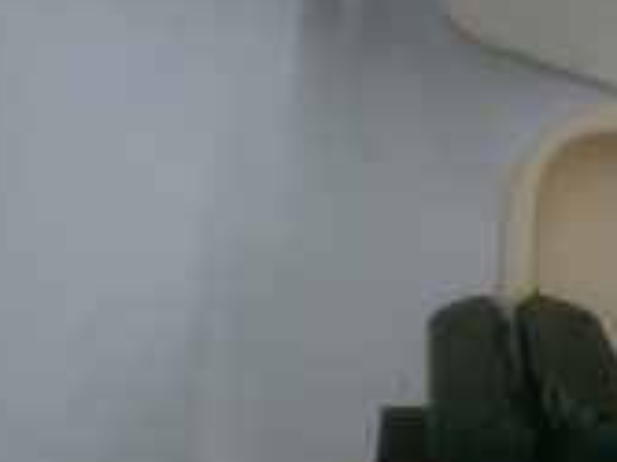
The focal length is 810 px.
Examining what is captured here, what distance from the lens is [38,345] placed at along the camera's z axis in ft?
0.56

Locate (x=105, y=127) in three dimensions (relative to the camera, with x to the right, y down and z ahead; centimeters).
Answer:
(-4.6, -2.3, 19.8)

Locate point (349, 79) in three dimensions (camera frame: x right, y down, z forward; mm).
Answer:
(12, -40, 221)

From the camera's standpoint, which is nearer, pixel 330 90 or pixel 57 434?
pixel 57 434

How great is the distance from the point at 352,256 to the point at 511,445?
12.3 cm

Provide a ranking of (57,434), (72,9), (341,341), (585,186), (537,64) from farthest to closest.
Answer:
(537,64), (72,9), (341,341), (57,434), (585,186)

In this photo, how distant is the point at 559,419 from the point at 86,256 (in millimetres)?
130

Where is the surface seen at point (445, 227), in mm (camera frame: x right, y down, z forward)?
(36, -1, 207)

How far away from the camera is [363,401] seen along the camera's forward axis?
181 mm

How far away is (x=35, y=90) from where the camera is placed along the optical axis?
0.20 metres

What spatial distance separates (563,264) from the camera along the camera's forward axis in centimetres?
13.4

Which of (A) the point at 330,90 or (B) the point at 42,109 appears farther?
(A) the point at 330,90

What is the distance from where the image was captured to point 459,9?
0.23m

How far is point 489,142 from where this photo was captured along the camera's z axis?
0.22 metres

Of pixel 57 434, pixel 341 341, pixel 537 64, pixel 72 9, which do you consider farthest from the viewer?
pixel 537 64

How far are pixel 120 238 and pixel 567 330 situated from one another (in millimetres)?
118

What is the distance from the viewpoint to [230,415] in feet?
0.57

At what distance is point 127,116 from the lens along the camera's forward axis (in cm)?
20.1

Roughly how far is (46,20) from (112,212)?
5.3 cm

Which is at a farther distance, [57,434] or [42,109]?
[42,109]

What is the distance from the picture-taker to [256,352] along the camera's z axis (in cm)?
18.1

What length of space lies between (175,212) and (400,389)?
0.216ft

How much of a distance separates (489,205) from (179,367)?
0.303ft
